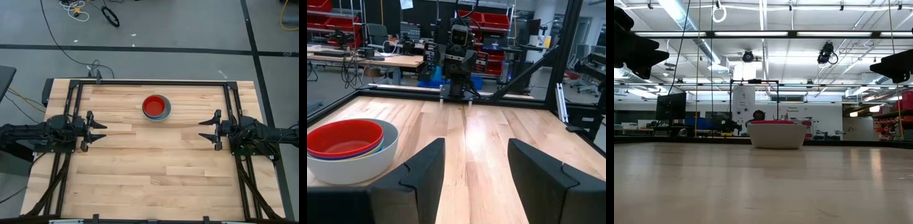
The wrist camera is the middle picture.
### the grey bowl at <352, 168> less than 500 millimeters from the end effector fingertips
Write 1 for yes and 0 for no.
1

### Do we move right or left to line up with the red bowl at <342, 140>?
Left

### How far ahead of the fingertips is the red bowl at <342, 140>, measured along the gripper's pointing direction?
247 millimeters

